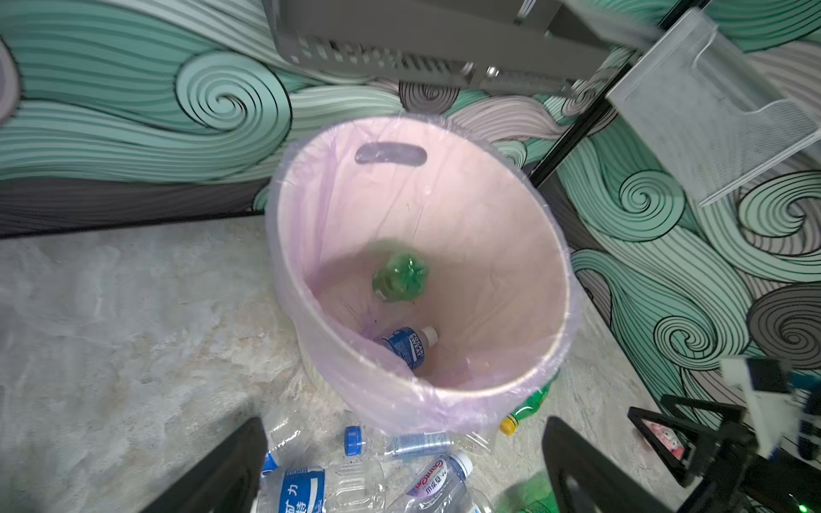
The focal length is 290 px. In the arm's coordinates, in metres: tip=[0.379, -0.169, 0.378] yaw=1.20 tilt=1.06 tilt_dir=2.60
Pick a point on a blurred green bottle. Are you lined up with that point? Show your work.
Blurred green bottle: pixel (400, 277)
Going straight down, the gripper lands at: (323, 455)
Offset right in the image ~ 0.082 m
Offset up in the image ~ 0.223 m
Image right, in the arm's axes = (cos(yaw), sin(yaw)) = (cos(1.20), sin(1.20)) = (0.362, 0.932)
Image up, in the arm's axes = (-sin(yaw), cos(yaw)) = (-0.932, 0.362)
Move = offset right * image right + offset up * image up = 0.082 * (0.362, 0.932) + 0.223 * (-0.932, 0.362) = (-0.178, 0.157) m
New position = tip + move = (0.379, -0.169) + (-0.178, 0.157) = (0.201, -0.012) m
Distance to move = sqrt((-0.178)**2 + 0.157**2) = 0.237 m
Lined up (within 0.02 m)? 0.237 >= 0.02, so no
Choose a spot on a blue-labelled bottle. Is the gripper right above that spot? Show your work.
Blue-labelled bottle: pixel (406, 346)
Going straight down, the gripper lands at: (323, 455)
Offset right in the image ~ 0.100 m
Offset up in the image ~ 0.128 m
Image right, in the arm's axes = (cos(yaw), sin(yaw)) = (cos(1.20), sin(1.20)) = (0.362, 0.932)
Image up, in the arm's axes = (-sin(yaw), cos(yaw)) = (-0.932, 0.362)
Move = offset right * image right + offset up * image up = 0.100 * (0.362, 0.932) + 0.128 * (-0.932, 0.362) = (-0.083, 0.140) m
New position = tip + move = (0.379, -0.169) + (-0.083, 0.140) = (0.296, -0.029) m
Distance to move = sqrt((-0.083)**2 + 0.140**2) = 0.163 m
Lined up (within 0.02 m)? 0.163 >= 0.02, so no
